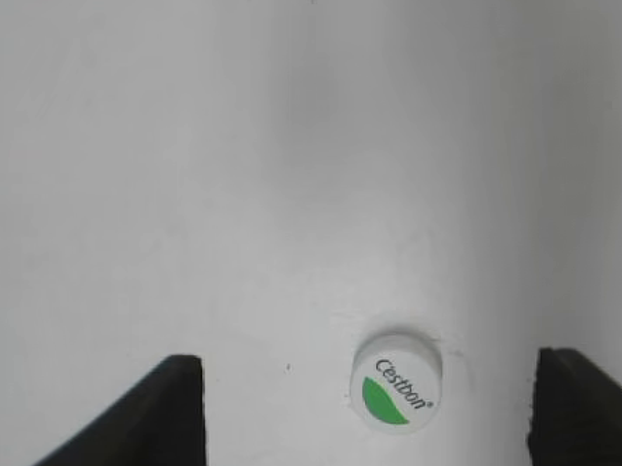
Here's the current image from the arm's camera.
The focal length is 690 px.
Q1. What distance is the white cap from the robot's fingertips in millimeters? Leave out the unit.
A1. 101

